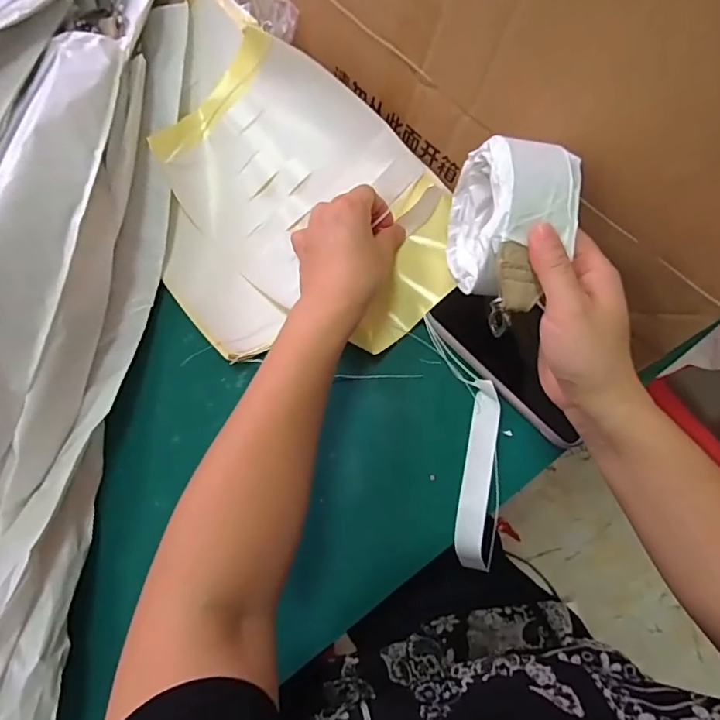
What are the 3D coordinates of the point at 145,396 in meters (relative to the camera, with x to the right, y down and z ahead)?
(-0.180, 0.031, 0.431)

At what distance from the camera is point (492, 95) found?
361mm

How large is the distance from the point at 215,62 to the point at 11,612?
457 millimetres

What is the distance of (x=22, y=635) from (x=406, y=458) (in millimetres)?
294

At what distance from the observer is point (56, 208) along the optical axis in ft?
1.22

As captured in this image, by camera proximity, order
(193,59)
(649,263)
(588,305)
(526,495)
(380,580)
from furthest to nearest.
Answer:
1. (526,495)
2. (193,59)
3. (380,580)
4. (649,263)
5. (588,305)

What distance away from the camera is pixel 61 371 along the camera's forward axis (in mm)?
381

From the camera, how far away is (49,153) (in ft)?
1.23

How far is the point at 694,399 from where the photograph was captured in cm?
120.4

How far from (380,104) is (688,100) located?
23.3 cm

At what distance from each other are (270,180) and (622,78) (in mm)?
279

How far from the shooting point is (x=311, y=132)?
44.0cm

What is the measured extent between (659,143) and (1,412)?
461 mm

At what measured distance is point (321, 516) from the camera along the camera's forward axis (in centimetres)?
40.5

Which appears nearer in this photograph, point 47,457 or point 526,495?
point 47,457

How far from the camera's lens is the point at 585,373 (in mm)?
291

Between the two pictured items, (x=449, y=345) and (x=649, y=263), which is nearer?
(x=649, y=263)

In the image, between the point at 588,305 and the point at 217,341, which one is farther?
the point at 217,341

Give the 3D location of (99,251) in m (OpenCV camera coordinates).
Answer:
(-0.203, -0.085, 0.400)

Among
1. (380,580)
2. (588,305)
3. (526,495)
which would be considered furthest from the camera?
(526,495)

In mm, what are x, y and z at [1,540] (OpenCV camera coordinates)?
(-253, 127, 363)

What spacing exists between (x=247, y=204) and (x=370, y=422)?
22.1cm

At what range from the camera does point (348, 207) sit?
37.5 centimetres
